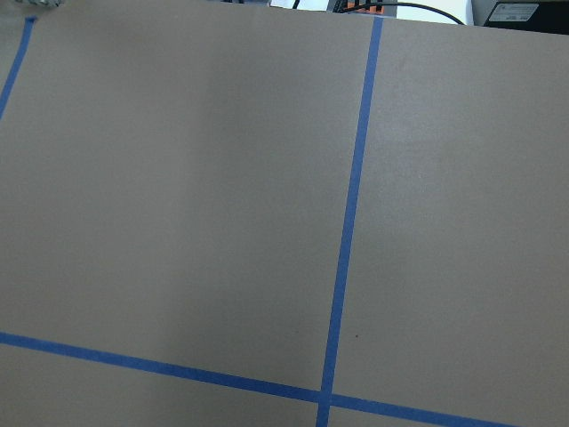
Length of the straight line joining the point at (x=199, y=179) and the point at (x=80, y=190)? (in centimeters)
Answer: ~12.5 cm
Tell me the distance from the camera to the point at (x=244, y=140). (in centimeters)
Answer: ~42.9 cm
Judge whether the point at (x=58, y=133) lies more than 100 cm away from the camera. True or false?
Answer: False
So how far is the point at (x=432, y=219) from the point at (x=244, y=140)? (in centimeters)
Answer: ~20.4 cm
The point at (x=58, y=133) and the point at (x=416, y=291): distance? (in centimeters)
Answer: ~40.5 cm
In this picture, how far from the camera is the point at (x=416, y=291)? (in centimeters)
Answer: ~38.0 cm
